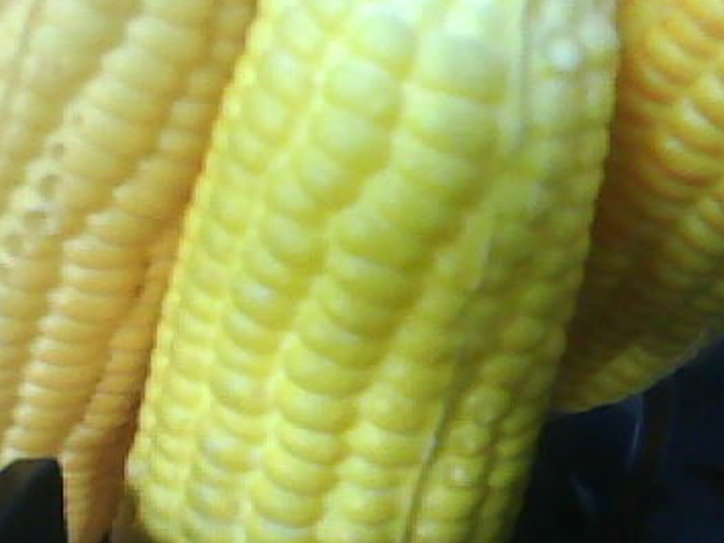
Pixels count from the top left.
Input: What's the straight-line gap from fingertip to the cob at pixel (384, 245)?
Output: About 4.2 centimeters.
